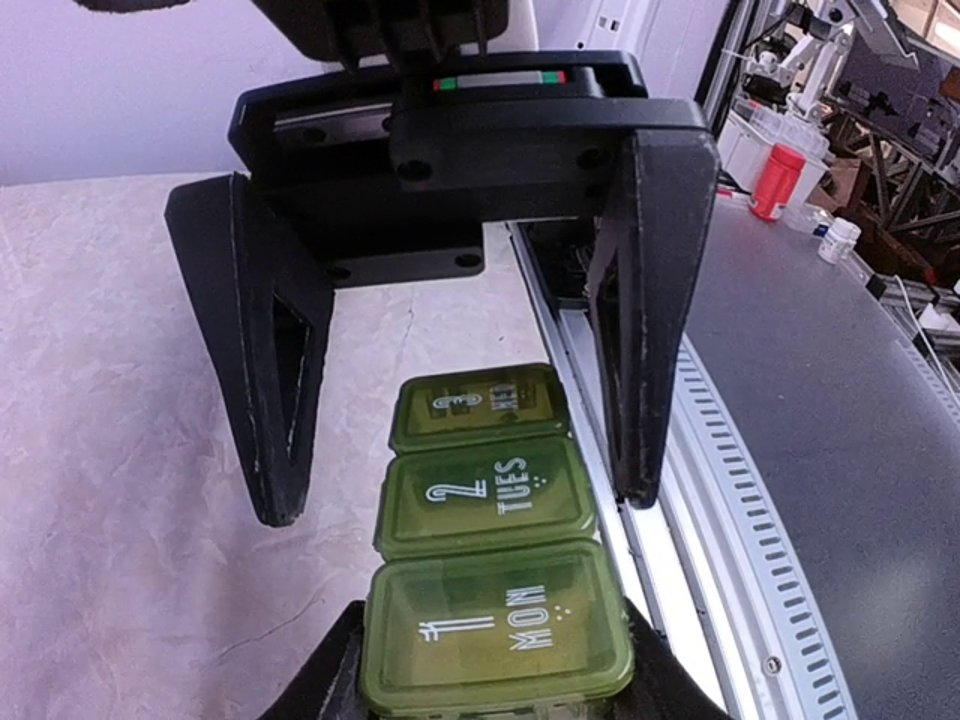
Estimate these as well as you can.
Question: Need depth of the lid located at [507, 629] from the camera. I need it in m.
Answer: About 0.071 m.

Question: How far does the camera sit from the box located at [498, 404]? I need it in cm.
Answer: About 11.5 cm.

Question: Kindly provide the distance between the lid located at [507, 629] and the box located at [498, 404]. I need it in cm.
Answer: About 5.4 cm.

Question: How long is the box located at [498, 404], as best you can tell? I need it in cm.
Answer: About 3.8 cm.

